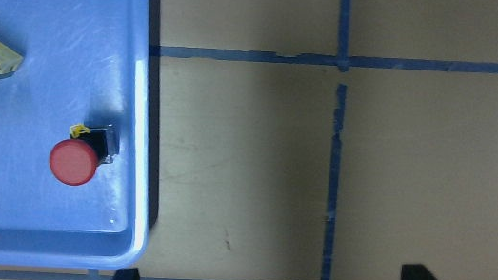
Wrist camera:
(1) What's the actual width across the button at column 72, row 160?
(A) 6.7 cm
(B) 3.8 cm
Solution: (B) 3.8 cm
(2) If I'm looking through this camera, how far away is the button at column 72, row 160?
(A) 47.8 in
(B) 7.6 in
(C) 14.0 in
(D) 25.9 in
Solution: (C) 14.0 in
